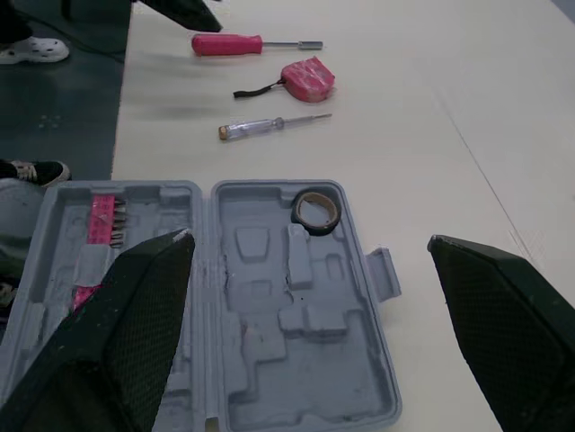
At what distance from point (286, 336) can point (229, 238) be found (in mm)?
90

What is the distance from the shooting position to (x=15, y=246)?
0.31 metres

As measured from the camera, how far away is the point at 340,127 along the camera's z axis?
15.79 inches

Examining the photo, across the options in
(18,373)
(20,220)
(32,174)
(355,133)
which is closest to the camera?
(18,373)

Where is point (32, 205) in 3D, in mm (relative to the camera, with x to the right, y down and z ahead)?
(-247, -12, 337)

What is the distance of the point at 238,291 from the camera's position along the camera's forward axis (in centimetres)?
26.9

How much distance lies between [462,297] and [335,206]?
0.24m

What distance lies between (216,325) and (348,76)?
1.184 ft

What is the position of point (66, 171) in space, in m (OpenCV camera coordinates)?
(-0.698, -0.147, 1.096)

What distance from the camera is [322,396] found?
240 mm

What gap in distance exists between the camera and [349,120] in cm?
41.1

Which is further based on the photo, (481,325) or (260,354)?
(260,354)

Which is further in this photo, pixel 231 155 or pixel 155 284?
pixel 231 155

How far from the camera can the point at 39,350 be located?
0.22 metres

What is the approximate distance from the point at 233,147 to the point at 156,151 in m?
0.07

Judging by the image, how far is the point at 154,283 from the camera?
0.07 metres

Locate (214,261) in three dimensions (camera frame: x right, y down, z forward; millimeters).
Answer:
(-57, 33, 269)

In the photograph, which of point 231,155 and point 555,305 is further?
point 231,155

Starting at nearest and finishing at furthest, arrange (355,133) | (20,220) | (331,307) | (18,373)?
(18,373)
(331,307)
(20,220)
(355,133)

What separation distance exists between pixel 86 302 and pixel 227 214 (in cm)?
24.2

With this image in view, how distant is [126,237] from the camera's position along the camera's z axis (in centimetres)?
27.8

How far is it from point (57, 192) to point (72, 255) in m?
0.06

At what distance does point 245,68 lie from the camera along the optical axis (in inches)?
16.91
